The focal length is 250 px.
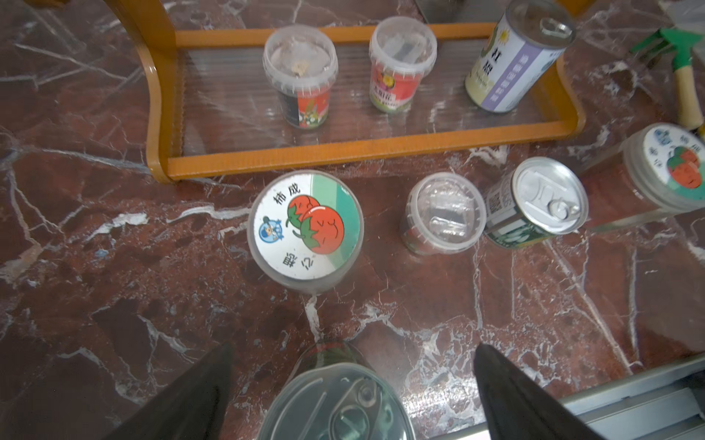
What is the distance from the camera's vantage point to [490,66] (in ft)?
0.928

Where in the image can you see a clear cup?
(443, 213)

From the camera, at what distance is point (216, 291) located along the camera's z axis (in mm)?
236

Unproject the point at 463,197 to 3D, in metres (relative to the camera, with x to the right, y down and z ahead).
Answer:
(0.102, -0.018, 0.224)

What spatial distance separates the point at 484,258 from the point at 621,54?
0.445 meters

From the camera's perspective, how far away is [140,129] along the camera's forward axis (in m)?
0.279

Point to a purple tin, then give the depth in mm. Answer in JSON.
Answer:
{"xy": [511, 61], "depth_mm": 262}

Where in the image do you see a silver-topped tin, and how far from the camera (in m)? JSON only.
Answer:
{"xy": [542, 197], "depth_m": 0.237}

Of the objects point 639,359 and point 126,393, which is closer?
point 126,393

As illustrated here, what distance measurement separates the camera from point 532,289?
0.268m

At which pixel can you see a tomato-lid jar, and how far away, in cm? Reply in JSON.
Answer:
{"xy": [305, 225], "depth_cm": 17.7}

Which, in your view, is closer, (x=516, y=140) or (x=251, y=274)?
(x=251, y=274)

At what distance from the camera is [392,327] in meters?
0.243

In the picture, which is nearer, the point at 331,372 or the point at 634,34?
the point at 331,372

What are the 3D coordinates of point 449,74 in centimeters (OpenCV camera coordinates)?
(14.1, -19.5, 35.5)

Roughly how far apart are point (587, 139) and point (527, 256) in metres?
0.206

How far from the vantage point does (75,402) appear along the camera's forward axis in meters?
0.201

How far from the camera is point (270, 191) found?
180mm

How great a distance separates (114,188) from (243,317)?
0.188 meters

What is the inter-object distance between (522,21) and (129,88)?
443 mm

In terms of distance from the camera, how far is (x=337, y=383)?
0.121 meters
